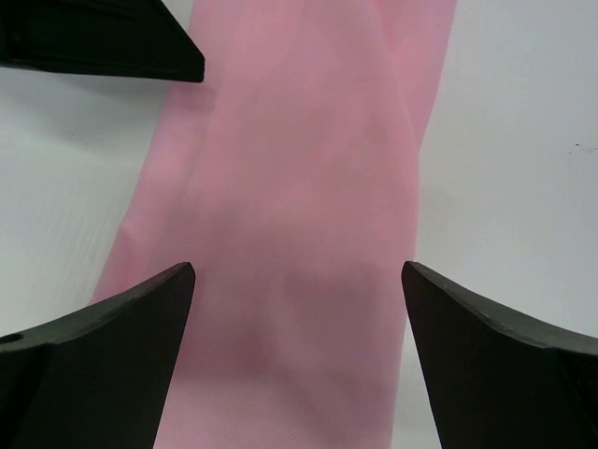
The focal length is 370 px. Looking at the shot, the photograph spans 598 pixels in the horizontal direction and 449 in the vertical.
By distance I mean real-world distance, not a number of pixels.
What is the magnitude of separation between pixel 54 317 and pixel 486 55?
30.0cm

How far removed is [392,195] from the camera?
20.4 centimetres

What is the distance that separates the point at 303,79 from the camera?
21.3 cm

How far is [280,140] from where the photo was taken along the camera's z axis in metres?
0.205

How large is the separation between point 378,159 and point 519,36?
0.139 m

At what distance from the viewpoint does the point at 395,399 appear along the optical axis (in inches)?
7.56

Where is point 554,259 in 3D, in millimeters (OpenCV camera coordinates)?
(151, 18, 215)

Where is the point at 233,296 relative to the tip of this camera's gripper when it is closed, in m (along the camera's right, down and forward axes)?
(-0.032, 0.016, 0.029)

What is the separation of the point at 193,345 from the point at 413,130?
0.171 meters

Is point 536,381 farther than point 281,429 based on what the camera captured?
No

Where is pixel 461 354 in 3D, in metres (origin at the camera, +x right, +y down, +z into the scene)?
(0.044, 0.034, 0.098)

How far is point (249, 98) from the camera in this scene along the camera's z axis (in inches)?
8.26

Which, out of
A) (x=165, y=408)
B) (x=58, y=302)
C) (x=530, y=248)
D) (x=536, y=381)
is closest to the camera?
(x=536, y=381)

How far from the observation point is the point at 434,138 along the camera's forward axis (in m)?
0.223

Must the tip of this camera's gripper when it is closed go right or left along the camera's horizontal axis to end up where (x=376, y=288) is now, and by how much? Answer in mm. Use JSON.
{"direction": "right", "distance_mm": 41}

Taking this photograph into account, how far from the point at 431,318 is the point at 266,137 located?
0.133 metres

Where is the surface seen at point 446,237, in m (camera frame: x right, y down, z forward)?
(0.085, 0.004, 0.212)

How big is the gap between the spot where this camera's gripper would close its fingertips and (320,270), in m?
0.041

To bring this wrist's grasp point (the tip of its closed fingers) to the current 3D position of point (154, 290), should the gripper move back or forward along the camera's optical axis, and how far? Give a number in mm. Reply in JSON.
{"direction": "back", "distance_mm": 37}

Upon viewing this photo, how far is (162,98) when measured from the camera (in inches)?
8.40

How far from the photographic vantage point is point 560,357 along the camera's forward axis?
0.061 meters

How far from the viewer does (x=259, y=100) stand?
21.0cm

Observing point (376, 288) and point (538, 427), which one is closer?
point (538, 427)

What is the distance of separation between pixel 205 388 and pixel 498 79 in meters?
0.253

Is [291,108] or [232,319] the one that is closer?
[232,319]

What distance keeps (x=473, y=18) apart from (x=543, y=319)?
197mm

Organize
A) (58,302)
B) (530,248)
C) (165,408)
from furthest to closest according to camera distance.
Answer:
(530,248)
(58,302)
(165,408)
